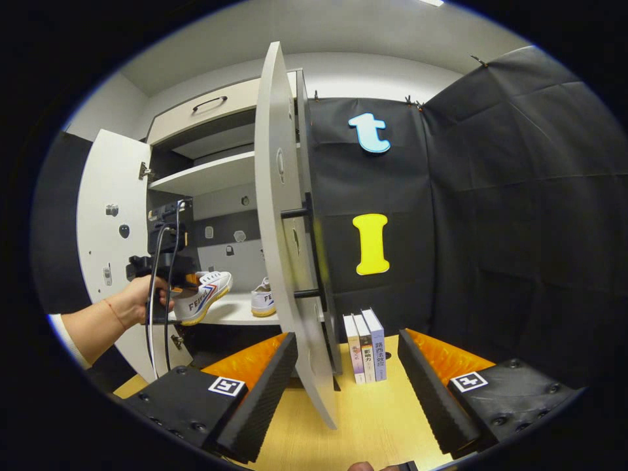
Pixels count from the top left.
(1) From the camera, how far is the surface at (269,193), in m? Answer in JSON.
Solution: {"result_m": 0.191}
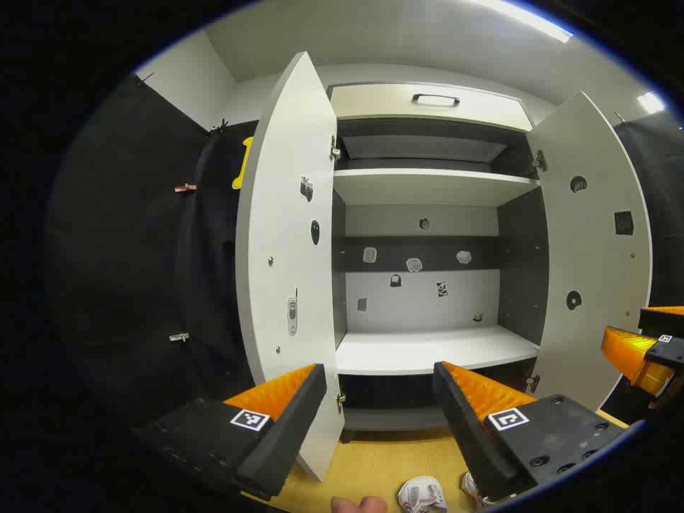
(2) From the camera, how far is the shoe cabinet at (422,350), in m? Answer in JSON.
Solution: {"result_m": 0.481}
